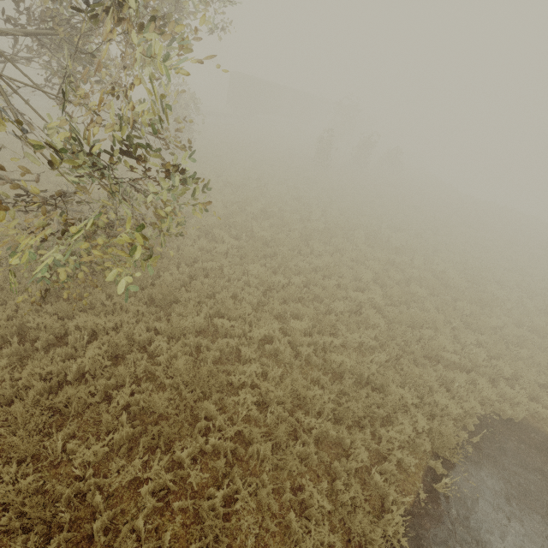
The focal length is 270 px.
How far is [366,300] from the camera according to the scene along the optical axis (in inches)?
381

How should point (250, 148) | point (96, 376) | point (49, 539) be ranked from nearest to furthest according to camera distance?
point (49, 539)
point (96, 376)
point (250, 148)

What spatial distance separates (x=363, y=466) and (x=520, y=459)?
14.2 ft

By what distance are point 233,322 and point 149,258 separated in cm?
501

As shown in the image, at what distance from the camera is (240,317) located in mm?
8094

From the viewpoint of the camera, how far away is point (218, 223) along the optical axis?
1166cm

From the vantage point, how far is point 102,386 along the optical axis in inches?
208

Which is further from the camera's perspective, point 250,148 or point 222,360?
point 250,148

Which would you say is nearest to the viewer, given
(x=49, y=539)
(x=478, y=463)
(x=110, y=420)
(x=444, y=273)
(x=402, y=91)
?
(x=49, y=539)

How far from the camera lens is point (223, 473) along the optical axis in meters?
4.88

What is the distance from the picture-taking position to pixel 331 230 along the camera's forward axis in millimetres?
14125

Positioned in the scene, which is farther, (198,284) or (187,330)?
(198,284)

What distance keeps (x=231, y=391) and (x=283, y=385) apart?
1201 millimetres

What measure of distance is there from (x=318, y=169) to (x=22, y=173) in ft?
81.9

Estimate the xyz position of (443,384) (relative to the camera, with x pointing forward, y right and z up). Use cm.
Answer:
(791, 491, -320)

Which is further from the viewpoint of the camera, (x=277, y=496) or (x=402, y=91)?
(x=402, y=91)

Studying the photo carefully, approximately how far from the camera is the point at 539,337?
10.8 m

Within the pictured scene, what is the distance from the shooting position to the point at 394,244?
1496 centimetres

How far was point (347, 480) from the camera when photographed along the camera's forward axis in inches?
201

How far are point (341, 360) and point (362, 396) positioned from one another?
1.06 meters

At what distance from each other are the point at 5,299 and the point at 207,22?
733 cm
